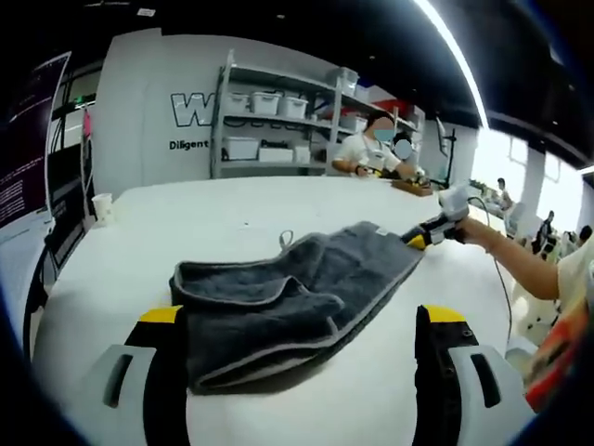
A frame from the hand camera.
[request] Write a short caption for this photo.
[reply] Grey towel on a white table
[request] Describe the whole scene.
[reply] A grey towel lies partly folded on a white table, with black and yellow gripper jaws in the foreground and a person's arm reaching in from the right with a handheld device. Behind the table are shelves holding white bins, and other people are in the room. Bright windows line the right side.
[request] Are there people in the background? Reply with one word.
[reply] Yes
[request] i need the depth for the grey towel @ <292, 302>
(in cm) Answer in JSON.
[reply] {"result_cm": 19}
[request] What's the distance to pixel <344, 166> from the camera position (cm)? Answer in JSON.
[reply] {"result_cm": 150}
